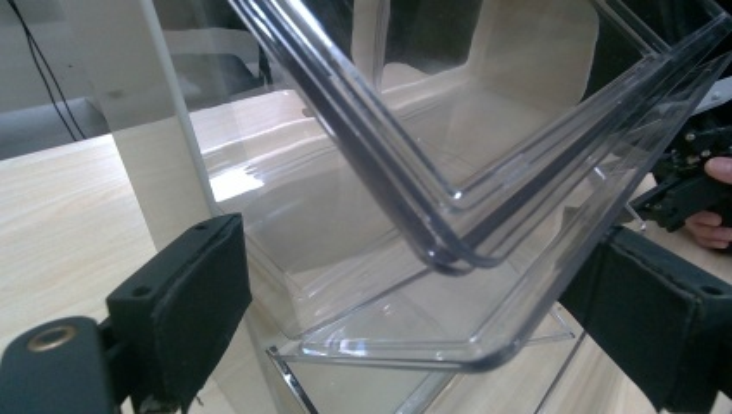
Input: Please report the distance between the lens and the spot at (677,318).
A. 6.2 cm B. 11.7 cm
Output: A
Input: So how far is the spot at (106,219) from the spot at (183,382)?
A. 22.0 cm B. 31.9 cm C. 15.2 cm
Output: B
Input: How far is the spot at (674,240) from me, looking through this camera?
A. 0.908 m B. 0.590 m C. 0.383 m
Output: C
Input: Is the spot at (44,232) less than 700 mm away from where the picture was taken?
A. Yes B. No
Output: A
